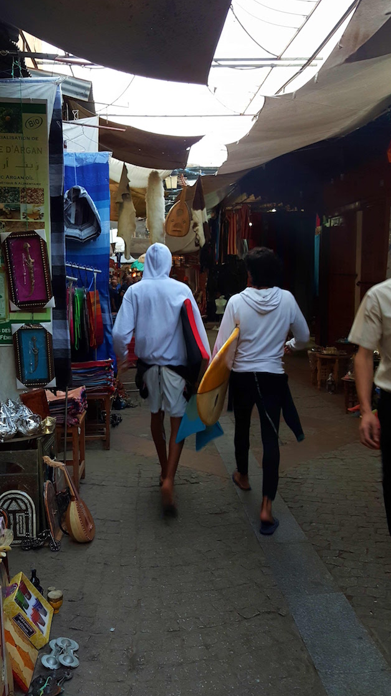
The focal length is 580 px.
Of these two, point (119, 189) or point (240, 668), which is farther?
point (119, 189)

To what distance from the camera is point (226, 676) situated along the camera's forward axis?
258 cm

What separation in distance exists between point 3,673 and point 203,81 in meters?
3.36

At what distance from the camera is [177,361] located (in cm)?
435

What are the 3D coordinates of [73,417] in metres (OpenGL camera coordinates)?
(-0.99, -0.56, -4.69)

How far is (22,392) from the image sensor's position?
3744mm

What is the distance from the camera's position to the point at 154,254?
4.38 m

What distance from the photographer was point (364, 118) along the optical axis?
5405 mm

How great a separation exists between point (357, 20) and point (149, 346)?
2608 millimetres

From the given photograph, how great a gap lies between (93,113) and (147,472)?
4.21 meters

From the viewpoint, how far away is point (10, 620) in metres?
2.49

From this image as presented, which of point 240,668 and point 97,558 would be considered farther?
point 97,558

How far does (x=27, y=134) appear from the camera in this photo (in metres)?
3.48

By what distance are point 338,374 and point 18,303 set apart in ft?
18.5

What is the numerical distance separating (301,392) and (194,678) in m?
6.17

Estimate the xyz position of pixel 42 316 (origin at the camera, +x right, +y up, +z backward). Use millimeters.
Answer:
(-977, 199, -3650)

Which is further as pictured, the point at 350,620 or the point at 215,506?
the point at 215,506

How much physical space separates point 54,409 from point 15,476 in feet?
3.81

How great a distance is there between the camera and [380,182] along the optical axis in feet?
24.2

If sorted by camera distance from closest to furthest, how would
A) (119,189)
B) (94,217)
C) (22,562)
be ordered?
(22,562) → (94,217) → (119,189)

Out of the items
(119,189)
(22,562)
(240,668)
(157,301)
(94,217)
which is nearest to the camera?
(240,668)

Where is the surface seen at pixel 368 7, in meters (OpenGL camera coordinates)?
(1.07, 2.10, -3.48)

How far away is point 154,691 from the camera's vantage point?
248cm
